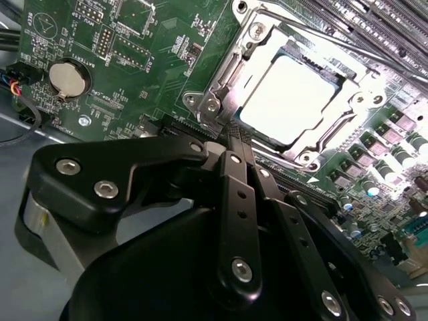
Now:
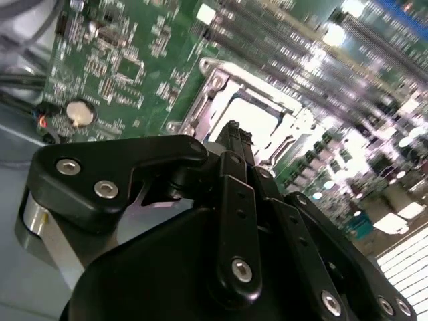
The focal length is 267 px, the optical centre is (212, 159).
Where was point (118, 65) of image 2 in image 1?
[119, 9]
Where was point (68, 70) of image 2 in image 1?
[50, 17]
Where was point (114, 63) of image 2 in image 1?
[114, 6]
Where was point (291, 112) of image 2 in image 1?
[354, 76]
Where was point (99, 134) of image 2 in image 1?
[95, 109]
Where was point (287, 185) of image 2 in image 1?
[336, 178]
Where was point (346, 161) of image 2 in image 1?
[416, 146]
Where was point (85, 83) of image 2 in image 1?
[74, 37]
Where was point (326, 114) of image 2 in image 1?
[399, 79]
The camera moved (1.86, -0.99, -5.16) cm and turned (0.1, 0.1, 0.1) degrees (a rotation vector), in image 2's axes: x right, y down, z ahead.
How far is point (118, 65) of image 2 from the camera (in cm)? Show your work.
In image 1: (119, 9)
Lens distortion: small
Without the rotation = (119, 9) rotated by (-0.1, -0.1, -0.1) degrees = (118, 10)
Shift in y = 10 - 65 = -55 px
Pixels from centre = 10 - 159 = -149 px
Depth = (focal length × move down - pixels from centre × move ahead) / shift = (267 × (-0.99) - (-149) × (-5.16)) / (-55) = (-264.33 - 768.84) / (-55) = -1033.17 / (-55) = 18.8 cm
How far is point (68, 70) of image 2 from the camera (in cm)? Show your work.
In image 1: (50, 17)
Lens distortion: small
Without the rotation = (50, 17) rotated by (-0.1, -0.1, -0.1) degrees = (49, 18)
Shift in y = 18 - 70 = -52 px
Pixels from centre = 18 - 159 = -141 px
Depth = (focal length × move down - pixels from centre × move ahead) / shift = (267 × (-0.99) - (-141) × (-5.16)) / (-52) = (-264.33 - 727.56) / (-52) = -991.89 / (-52) = 19.1 cm
